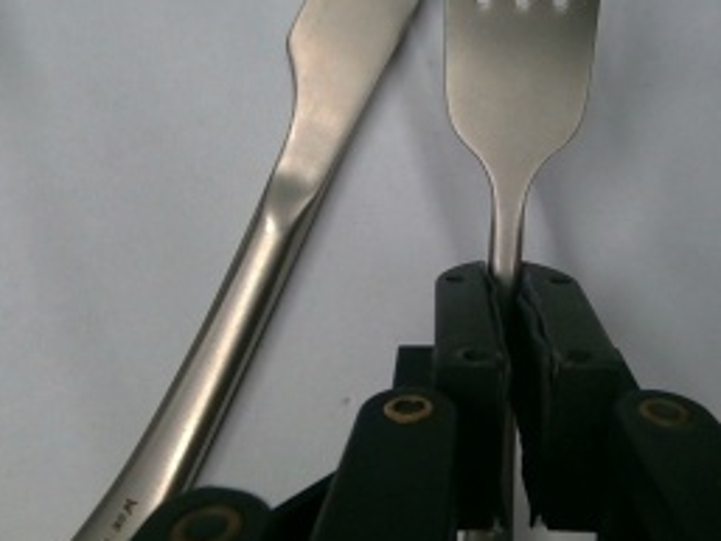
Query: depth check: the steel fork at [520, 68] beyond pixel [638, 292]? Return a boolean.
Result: False
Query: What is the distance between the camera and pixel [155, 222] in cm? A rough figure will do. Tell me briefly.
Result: In this image, the depth of pixel [155, 222] is roughly 13 cm.
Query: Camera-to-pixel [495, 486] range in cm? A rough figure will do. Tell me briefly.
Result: Pixel [495, 486] has a depth from the camera of 7 cm.
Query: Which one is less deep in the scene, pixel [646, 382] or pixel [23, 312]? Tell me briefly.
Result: Weighing pixel [646, 382] against pixel [23, 312] for camera distance, the nearer is pixel [646, 382].
